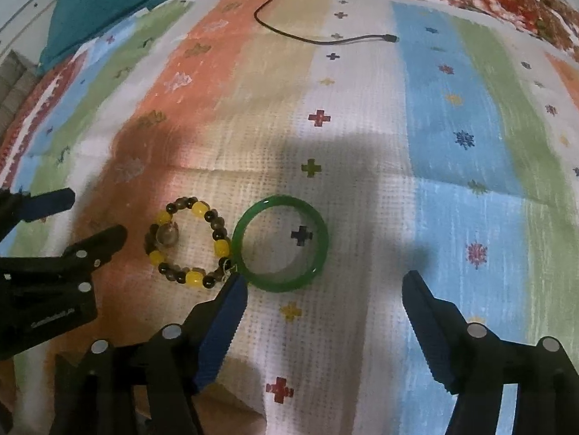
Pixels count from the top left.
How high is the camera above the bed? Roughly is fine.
About 0.19 m.
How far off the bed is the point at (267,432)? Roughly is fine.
About 0.00 m.
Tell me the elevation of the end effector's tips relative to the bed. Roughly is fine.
About 0.06 m.
